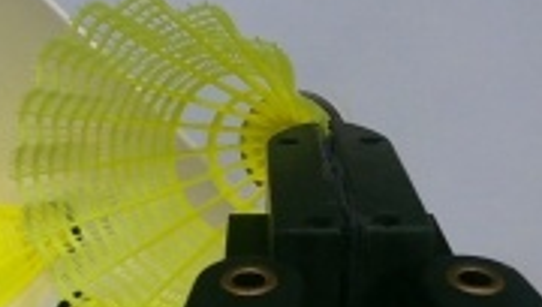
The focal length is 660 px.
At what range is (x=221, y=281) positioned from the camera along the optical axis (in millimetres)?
79

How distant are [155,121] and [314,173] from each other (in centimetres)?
7.3

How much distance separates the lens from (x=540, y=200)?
0.358 metres

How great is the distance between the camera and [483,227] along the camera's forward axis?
1.138 ft

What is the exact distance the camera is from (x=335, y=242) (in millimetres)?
88

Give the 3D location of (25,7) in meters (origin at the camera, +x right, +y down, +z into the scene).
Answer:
(-0.082, -0.049, 0.224)

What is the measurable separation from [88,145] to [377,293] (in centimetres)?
10.4

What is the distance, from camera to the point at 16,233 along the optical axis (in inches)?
11.22

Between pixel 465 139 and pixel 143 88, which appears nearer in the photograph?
pixel 143 88

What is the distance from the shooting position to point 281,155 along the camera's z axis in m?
0.118

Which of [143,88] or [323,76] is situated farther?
[323,76]

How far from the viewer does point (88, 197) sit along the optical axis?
0.555ft

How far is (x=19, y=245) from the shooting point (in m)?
0.285

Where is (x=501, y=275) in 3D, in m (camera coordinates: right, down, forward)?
(0.028, 0.015, 0.079)

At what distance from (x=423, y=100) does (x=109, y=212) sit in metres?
0.254

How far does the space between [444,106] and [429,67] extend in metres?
0.028

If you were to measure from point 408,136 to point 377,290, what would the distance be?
0.952 ft

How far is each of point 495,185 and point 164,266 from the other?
244 millimetres

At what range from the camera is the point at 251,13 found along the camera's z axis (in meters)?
0.404

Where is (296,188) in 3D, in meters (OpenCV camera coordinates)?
(0.004, 0.005, 0.101)
